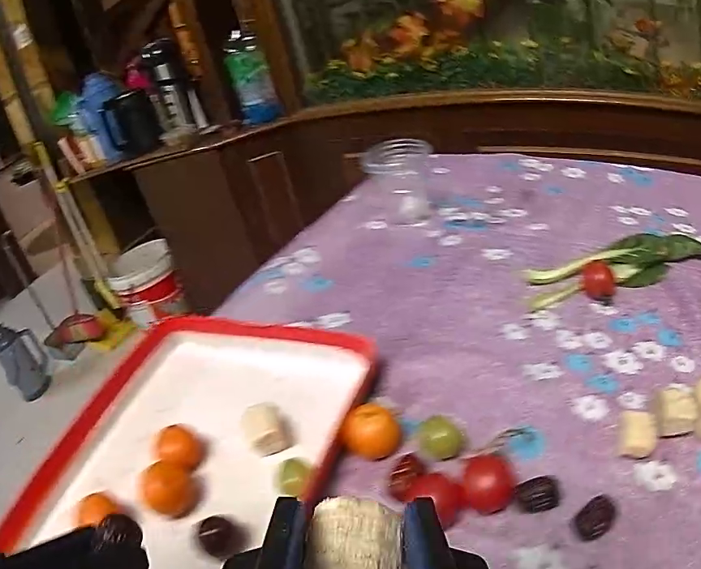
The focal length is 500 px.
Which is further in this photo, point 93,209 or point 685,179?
point 93,209

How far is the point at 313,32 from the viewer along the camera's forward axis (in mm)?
1431

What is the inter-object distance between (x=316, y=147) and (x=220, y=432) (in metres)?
1.311

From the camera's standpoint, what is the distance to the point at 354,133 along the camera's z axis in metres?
1.462

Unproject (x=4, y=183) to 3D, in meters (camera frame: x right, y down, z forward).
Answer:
(-3.256, -1.143, 3.893)

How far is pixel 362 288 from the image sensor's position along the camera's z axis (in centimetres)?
48.3

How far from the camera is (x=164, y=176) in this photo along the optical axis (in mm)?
1613

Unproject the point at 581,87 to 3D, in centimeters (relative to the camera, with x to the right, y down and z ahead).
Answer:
(59.9, -55.1, 116.2)

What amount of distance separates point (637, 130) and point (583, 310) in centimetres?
100.5

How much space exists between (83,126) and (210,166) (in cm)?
62.7

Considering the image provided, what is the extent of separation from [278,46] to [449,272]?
1.219 metres

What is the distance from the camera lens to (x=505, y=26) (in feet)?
3.937

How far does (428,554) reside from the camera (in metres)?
0.088

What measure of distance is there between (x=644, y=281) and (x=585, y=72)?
1012mm

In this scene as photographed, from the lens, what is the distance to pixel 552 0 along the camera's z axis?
109.9 cm

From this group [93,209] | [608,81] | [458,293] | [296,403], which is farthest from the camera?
[93,209]

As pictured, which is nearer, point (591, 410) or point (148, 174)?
point (591, 410)

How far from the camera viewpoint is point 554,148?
48.57 inches

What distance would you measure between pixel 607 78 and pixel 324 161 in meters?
0.884

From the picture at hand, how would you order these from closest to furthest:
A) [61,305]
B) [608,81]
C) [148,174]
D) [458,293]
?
1. [458,293]
2. [608,81]
3. [148,174]
4. [61,305]

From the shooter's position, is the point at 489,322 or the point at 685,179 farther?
the point at 685,179

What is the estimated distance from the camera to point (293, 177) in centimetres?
160.4

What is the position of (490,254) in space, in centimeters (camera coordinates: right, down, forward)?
(13.9, -3.3, 48.7)
